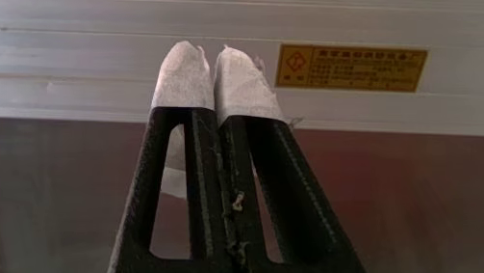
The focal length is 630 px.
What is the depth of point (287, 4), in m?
0.377
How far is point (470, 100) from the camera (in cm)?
40.6
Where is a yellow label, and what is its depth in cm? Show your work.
Location: (349, 67)
Edges: (278, 64), (421, 71)
Size in pixels = √((421 − 278)² + (71 − 64)²) = 143 px
True size ≈ 9.1 cm
Depth = focal length × true size ÷ size in pixels = 630 × 9.1 ÷ 143 = 40.1 cm
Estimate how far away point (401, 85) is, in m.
0.403
